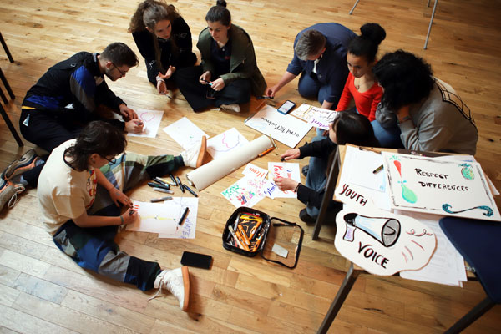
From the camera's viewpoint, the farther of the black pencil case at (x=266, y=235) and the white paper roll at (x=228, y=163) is the white paper roll.
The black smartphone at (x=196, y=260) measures 0.07 m across.
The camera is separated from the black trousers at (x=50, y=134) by 2.20 m.
